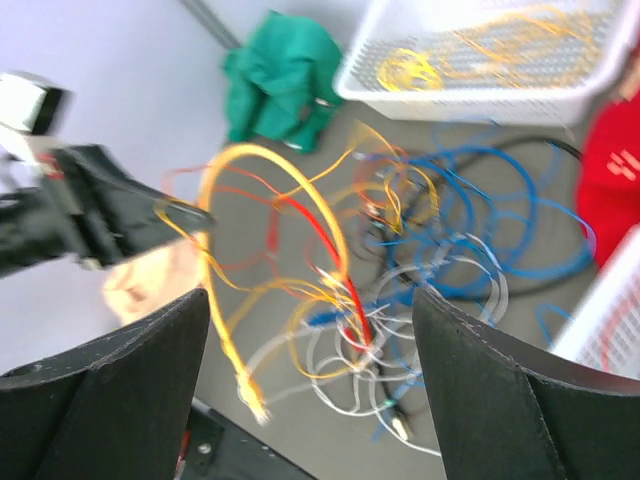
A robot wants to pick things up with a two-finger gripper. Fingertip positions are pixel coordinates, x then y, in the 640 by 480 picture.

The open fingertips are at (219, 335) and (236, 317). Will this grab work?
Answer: No

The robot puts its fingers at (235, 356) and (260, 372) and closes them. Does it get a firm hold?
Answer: No

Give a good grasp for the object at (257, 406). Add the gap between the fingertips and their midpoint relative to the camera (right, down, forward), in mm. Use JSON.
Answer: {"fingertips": [[238, 374], [249, 342]], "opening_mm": 50, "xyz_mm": [-115, 174, 591]}

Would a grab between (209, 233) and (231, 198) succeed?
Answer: No

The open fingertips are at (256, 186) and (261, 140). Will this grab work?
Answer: Yes

